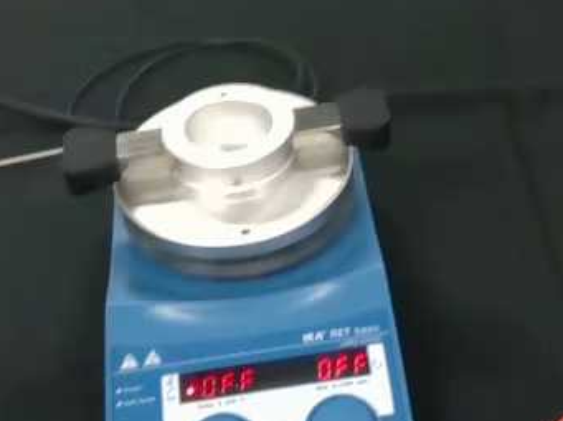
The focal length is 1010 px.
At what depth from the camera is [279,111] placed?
0.599 metres

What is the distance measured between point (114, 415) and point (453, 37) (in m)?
0.457

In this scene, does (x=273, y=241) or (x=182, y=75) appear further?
(x=182, y=75)

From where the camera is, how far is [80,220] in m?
0.712

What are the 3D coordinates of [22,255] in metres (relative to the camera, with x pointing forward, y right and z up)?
(0.691, -0.170, -0.029)

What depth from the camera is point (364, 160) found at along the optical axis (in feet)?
2.408

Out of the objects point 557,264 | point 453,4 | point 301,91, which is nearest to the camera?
point 557,264

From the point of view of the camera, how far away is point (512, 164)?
0.717m

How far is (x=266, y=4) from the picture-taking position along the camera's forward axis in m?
0.900

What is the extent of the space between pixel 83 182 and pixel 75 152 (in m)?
0.019

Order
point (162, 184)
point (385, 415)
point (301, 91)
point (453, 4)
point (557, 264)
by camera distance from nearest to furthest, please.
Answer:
point (385, 415)
point (162, 184)
point (557, 264)
point (301, 91)
point (453, 4)

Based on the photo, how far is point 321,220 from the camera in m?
0.579

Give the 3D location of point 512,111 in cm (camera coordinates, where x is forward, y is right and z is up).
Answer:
(76.3, 17.8, 7.6)

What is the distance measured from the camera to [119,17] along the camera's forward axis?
901 millimetres

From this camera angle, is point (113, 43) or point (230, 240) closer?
point (230, 240)

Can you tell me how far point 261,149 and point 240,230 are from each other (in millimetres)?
47

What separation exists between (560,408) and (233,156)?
0.234 metres

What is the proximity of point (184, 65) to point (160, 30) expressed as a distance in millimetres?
58

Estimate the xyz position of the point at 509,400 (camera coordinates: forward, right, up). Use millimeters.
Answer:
(573, 130, -109)

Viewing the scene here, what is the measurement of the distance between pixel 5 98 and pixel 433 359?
1.367 feet

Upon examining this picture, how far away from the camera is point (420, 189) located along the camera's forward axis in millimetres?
707

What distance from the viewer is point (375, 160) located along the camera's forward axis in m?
0.732

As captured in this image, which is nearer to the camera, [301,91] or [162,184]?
[162,184]
